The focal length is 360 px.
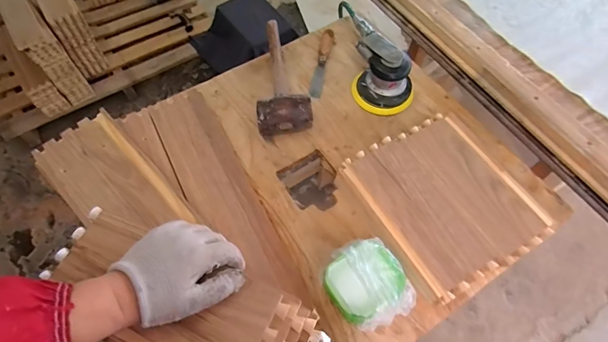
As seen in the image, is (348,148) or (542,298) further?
(542,298)

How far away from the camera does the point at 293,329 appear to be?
387 millimetres

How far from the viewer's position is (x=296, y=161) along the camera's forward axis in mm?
638

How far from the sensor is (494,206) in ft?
1.797

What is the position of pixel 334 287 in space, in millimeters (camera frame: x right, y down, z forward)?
(40, 152, 476)

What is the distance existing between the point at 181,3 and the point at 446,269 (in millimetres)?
1738

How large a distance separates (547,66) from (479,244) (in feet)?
1.274

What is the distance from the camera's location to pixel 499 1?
2.452ft

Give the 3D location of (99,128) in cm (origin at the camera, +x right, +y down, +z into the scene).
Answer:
(-30.3, -6.3, 53.9)

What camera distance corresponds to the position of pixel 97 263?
0.395m

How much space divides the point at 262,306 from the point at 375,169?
0.291 m

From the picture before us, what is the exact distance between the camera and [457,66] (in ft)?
2.233

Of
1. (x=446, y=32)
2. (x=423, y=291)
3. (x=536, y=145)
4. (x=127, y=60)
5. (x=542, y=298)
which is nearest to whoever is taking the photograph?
(x=423, y=291)

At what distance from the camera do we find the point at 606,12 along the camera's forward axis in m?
0.728

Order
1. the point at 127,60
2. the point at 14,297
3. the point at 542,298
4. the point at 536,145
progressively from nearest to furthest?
1. the point at 14,297
2. the point at 536,145
3. the point at 542,298
4. the point at 127,60

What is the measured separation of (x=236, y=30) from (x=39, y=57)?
0.724 m

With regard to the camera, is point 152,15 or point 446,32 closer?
point 446,32

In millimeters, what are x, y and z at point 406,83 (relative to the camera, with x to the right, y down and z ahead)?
(188, -162, 668)

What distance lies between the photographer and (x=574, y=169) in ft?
1.909

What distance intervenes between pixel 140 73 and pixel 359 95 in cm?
118.0

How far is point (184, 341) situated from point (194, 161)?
29.9 centimetres

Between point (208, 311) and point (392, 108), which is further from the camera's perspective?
point (392, 108)

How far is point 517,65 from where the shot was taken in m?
0.661
